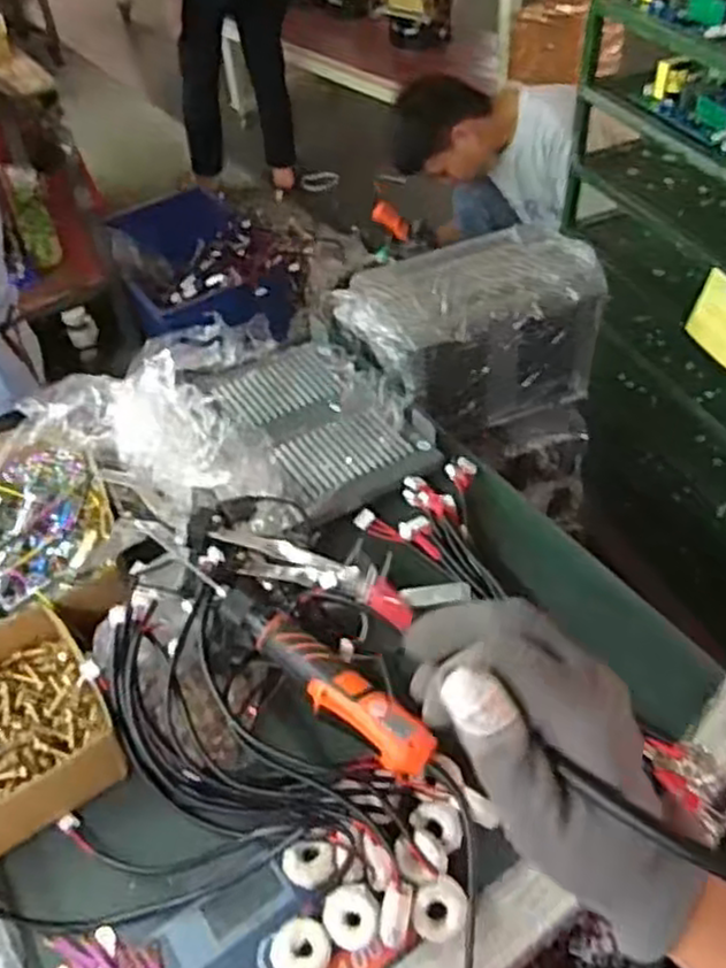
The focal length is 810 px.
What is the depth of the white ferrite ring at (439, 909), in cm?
61.9
